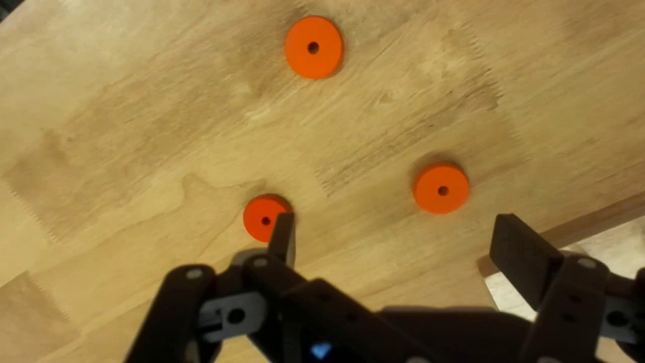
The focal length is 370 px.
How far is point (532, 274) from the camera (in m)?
0.130
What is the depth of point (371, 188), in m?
0.267
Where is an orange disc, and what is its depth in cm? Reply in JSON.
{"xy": [314, 39], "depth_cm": 22.7}
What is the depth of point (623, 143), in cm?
24.1
